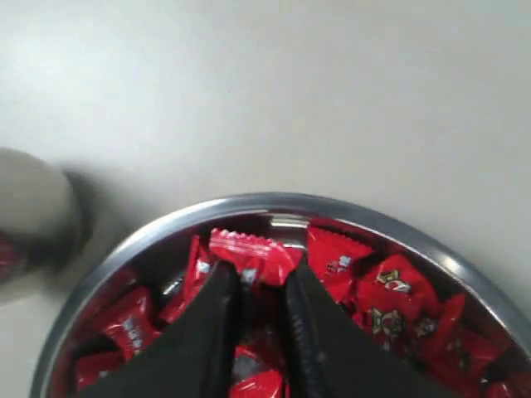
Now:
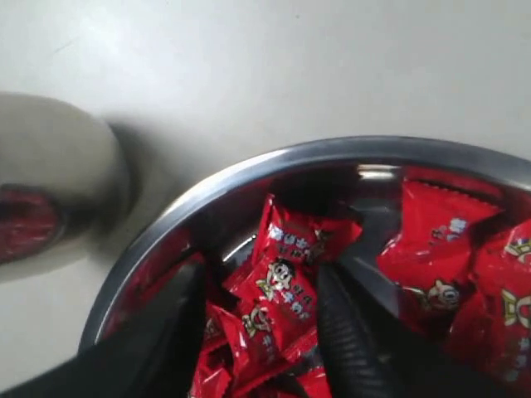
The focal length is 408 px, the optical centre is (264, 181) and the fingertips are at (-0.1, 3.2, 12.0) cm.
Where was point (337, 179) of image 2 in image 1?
[254, 225]
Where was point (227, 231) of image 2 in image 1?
[168, 268]
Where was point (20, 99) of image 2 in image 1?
out of view
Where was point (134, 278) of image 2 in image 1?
[87, 308]
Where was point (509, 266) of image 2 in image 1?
[378, 291]
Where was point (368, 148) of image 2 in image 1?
[279, 201]
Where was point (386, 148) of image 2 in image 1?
[292, 202]
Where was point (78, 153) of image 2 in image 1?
[35, 198]
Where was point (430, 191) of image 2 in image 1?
[325, 235]
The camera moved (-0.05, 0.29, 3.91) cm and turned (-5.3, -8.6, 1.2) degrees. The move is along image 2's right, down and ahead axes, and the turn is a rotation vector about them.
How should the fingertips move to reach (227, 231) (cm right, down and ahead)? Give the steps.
In image 1: (168, 268)
Lens distortion: small
Without the rotation = (168, 268) rotated by (5.3, 8.6, -1.2) degrees = (233, 229)
Parallax in x = 233 - 227 = 6 px, too small to triangulate
Estimated depth ≈ 16.2 cm
Right of the camera = (x - centre x) * depth / focal length = (227 - 264) * 16.2 / 408 = -1.5 cm
Down from the camera = (y - centre y) * depth / focal length = (231 - 181) * 16.2 / 408 = 2.0 cm
Offset = (right, down, depth) - fingertips = (-1.5, 2.0, 16.2) - (-0.1, 3.2, 12.0) = (-1.4, -1.2, 4.2) cm
Between the fingers? no
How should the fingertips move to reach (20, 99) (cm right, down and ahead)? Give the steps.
In image 1: out of view, so can't triangulate
Estimated depth ≈ 14.9 cm
Right of the camera = (x - centre x) * depth / focal length = (20 - 264) * 14.9 / 408 = -8.9 cm
Down from the camera = (y - centre y) * depth / focal length = (99 - 181) * 14.9 / 408 = -3.0 cm
Offset = (right, down, depth) - fingertips = (-8.9, -3.0, 14.9) - (-0.1, 3.2, 12.0) = (-8.8, -6.2, 2.9) cm
Between the fingers? no
